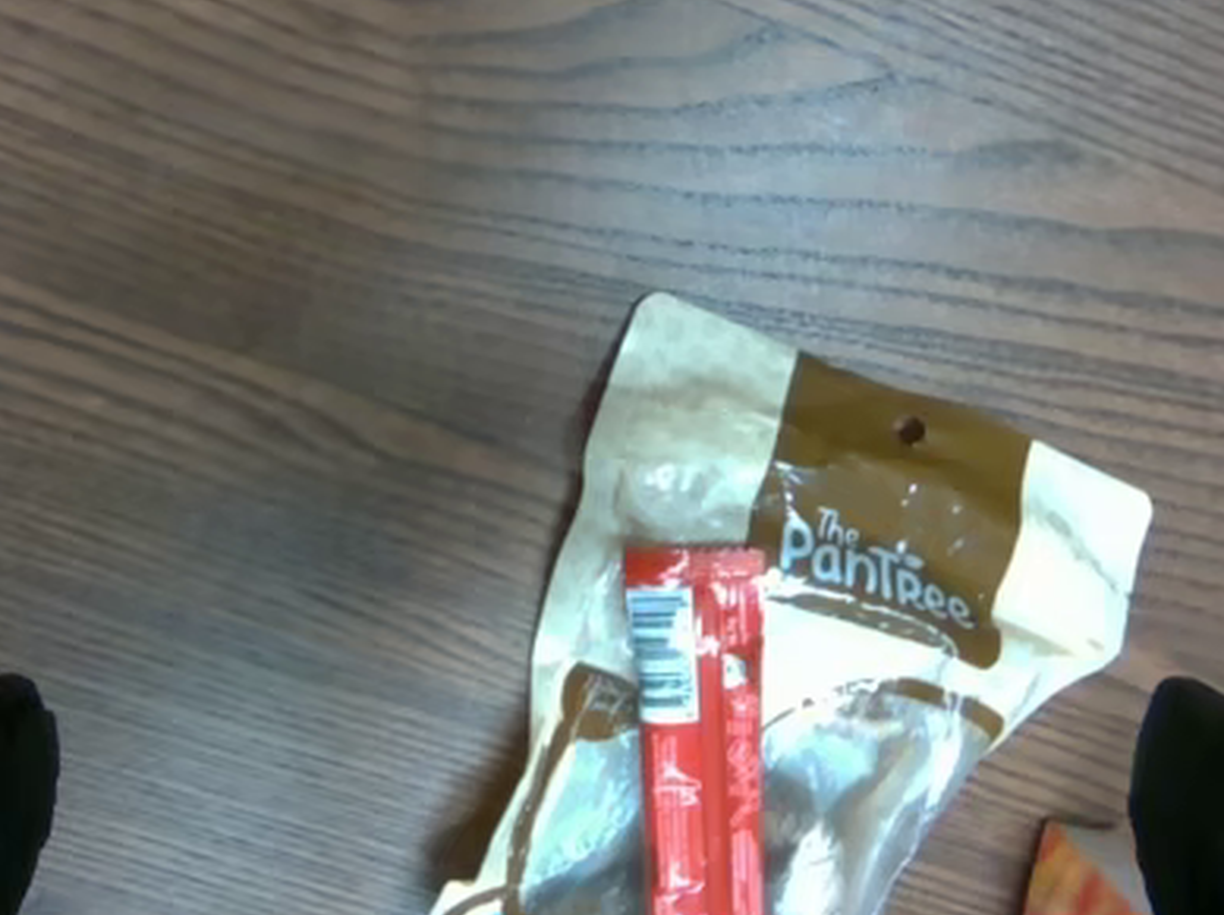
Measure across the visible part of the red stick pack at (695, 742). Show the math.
Real span: about 2.8 cm
Opposite edges: (643, 742), (759, 742)
Apparent span = 759 - 643 = 116 px
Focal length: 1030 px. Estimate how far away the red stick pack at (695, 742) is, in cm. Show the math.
Distance from the camera = focal length * real span / apparent span = 1030 * 2.8 / 116 = 24.9 cm
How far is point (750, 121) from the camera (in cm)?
25.7
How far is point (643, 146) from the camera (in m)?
0.26
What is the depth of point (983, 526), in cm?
25.9
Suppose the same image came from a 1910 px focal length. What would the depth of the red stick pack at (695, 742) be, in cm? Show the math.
Distance from the camera = focal length * real span / apparent span = 1910 * 2.8 / 116 = 46.1 cm
